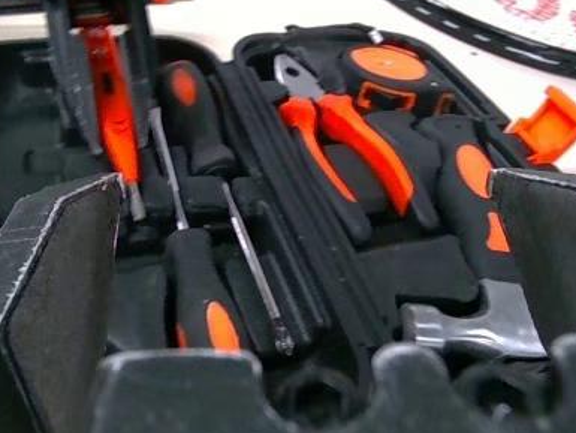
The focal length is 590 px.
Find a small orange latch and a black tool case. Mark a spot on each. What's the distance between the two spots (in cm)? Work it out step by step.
Small orange latch: at (560, 122), depth ≈ 32.4 cm
Black tool case: at (41, 406), depth ≈ 6.3 cm
Gap across the image ≈ 19.3 cm
Depth gap = 32.4 - 6.3 = 26.1 cm
Total distance = √(gap across the image² + depth gap²) = √(19.3² + 26.1²) = 32.5 cm
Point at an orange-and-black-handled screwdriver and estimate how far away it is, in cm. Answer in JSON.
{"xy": [207, 313], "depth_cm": 21.1}
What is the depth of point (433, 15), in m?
0.488
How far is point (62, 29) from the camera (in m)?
0.258
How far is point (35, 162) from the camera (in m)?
0.270
